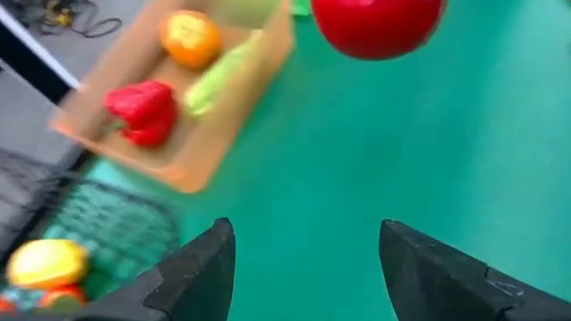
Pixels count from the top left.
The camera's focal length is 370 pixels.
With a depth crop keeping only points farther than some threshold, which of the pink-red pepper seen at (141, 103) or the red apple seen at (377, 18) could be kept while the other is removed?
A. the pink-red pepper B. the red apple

A

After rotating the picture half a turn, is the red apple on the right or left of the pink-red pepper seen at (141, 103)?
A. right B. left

B

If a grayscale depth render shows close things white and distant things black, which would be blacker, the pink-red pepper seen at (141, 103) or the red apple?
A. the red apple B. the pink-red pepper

B

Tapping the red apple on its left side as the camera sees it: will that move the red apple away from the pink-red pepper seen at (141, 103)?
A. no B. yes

B

